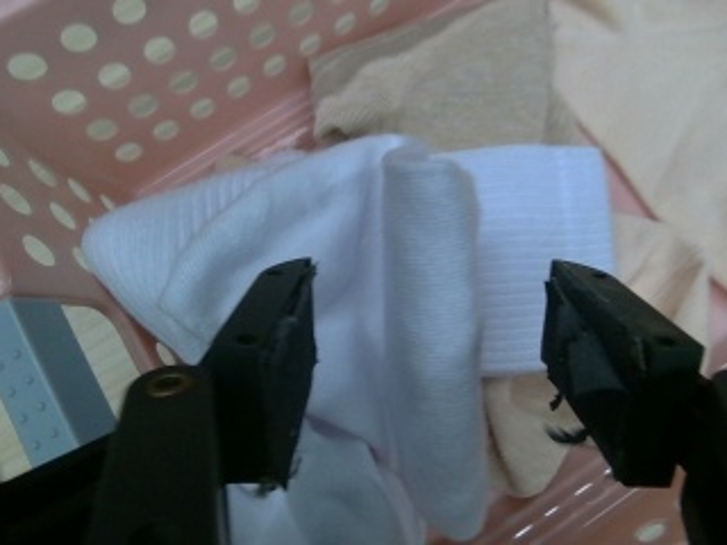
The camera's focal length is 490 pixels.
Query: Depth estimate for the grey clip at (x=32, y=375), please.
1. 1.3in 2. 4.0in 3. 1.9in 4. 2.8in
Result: 2. 4.0in
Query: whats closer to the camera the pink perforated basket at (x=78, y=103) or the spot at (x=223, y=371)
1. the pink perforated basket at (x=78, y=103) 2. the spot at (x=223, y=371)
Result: 2. the spot at (x=223, y=371)
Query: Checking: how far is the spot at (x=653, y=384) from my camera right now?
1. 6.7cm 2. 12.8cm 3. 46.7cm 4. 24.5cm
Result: 1. 6.7cm
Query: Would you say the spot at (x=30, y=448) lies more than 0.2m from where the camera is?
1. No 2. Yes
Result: 1. No
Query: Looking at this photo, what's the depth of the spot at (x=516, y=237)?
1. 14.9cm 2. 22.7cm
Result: 1. 14.9cm
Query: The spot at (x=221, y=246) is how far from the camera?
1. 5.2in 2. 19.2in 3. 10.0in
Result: 1. 5.2in
